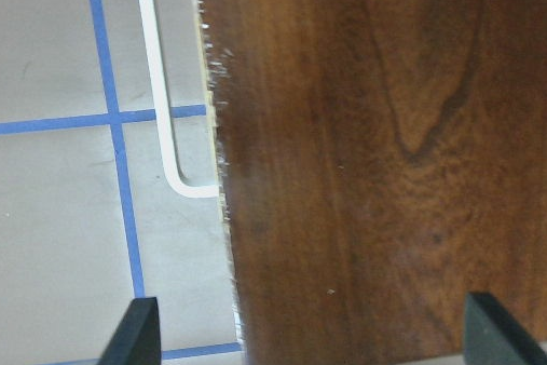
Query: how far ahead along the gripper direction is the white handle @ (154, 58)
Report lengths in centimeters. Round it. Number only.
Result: 30
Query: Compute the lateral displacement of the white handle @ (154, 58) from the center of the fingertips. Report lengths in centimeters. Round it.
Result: left: 12
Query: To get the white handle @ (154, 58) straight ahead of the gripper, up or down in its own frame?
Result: up
